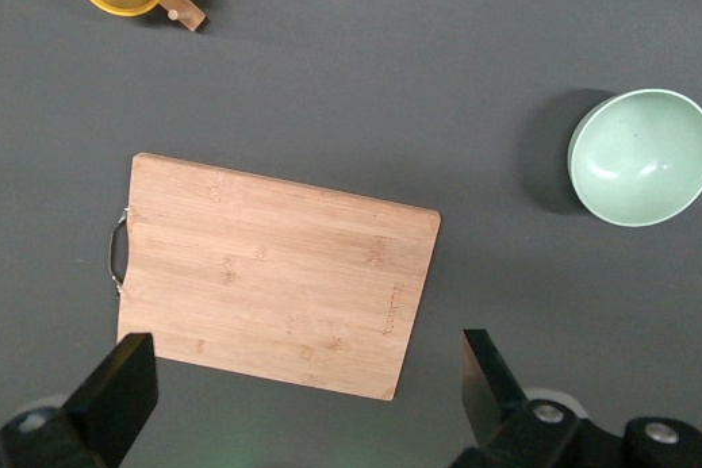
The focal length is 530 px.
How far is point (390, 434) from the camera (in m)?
0.641
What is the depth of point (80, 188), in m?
0.571
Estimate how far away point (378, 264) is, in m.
0.569
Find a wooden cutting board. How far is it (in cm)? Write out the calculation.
Pixel: (263, 276)
Endpoints: (129, 250), (417, 307)
Apparent span = sqrt((417 - 129)^2 + (307 - 250)^2) = 294 px
True span: about 32.4 cm
Depth = focal length * true span / apparent span = 530 * 32.4 / 294 = 58.4 cm
